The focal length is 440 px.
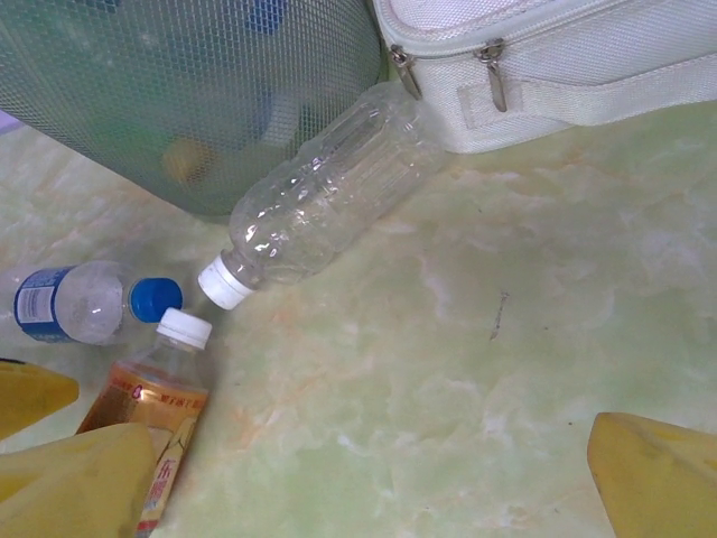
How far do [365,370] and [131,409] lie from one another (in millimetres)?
132

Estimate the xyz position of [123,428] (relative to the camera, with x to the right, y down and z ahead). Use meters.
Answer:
(-0.048, 0.032, 0.087)

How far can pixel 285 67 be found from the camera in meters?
0.230

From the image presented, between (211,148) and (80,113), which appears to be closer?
(80,113)

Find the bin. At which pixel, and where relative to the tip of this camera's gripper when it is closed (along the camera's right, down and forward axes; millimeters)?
(192, 101), offset (-86, -120, 122)

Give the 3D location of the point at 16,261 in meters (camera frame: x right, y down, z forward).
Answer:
(-0.343, -0.008, 0.428)

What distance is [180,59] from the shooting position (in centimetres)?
19.6

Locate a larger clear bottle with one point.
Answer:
[326, 196]

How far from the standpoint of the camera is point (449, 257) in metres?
0.254

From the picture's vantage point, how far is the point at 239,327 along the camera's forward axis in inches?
11.56

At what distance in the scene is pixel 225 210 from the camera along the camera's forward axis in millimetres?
308

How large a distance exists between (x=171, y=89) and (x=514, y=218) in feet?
0.625

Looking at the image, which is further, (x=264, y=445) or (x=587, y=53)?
(x=264, y=445)

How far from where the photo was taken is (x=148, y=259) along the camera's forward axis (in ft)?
1.161

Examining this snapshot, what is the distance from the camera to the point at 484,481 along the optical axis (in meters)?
0.206

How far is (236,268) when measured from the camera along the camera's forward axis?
0.840 ft

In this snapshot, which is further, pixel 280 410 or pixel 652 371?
pixel 280 410

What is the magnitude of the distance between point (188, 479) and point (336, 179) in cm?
20.3

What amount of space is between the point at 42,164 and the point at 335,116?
1.299 feet
